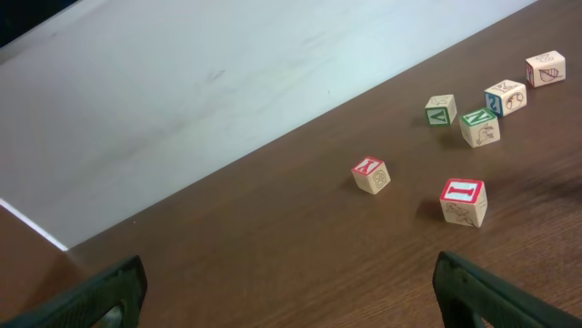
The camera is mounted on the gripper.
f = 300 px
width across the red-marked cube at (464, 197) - 4.2 centimeters
